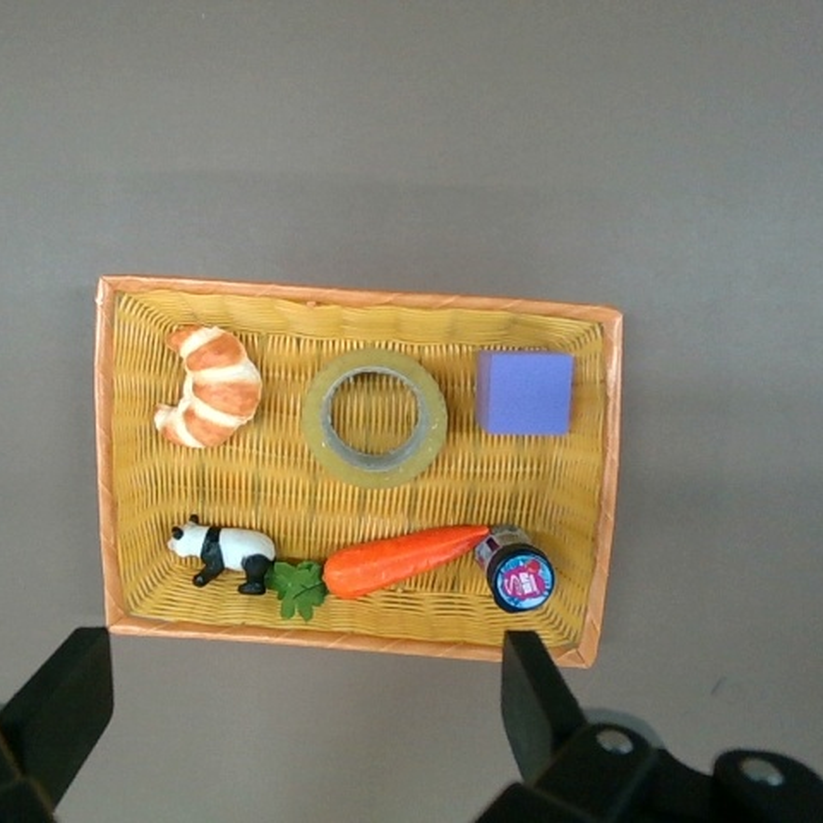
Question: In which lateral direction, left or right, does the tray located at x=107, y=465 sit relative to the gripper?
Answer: That's left.

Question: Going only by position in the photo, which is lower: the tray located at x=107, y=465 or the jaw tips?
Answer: The jaw tips are lower in the photo.

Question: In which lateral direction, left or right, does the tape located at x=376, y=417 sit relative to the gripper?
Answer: That's right.

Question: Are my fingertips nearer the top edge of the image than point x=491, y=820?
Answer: Yes.

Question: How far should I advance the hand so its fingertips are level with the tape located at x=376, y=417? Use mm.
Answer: Still 405 mm.

